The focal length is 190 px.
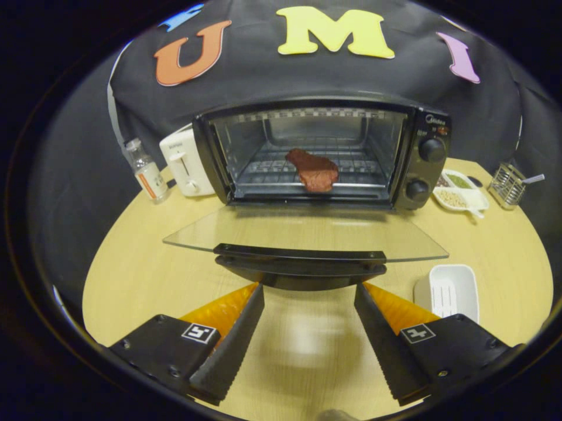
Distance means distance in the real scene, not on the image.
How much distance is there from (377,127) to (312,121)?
0.17 meters

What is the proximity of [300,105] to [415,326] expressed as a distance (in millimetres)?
248

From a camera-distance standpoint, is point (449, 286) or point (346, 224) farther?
point (346, 224)

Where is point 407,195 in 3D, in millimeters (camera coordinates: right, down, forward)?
(182, -26, 230)

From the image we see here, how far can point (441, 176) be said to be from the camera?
311 mm

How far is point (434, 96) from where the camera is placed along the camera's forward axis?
13.07 inches

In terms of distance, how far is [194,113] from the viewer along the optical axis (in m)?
0.50

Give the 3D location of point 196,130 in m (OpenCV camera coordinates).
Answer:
(-0.126, -0.129, 0.225)

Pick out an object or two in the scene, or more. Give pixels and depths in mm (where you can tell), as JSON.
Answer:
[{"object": "white rectangular tray", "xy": [450, 289], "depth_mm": 141}, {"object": "wire rack", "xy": [259, 176]}, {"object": "label", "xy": [146, 171]}, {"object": "white pop-up toaster", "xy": [184, 162], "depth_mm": 322}, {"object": "steak", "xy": [312, 170], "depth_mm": 276}]

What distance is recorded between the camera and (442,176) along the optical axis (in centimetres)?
31.0

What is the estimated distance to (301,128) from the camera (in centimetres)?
42.2

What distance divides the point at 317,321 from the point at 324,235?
0.14 metres

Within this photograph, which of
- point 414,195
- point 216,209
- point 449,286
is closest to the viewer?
point 449,286

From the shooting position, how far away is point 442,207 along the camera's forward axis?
262mm

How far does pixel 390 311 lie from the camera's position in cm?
8.4

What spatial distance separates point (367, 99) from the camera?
16.1cm

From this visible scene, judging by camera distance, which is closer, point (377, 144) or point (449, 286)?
point (449, 286)

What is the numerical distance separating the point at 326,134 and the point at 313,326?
0.45m
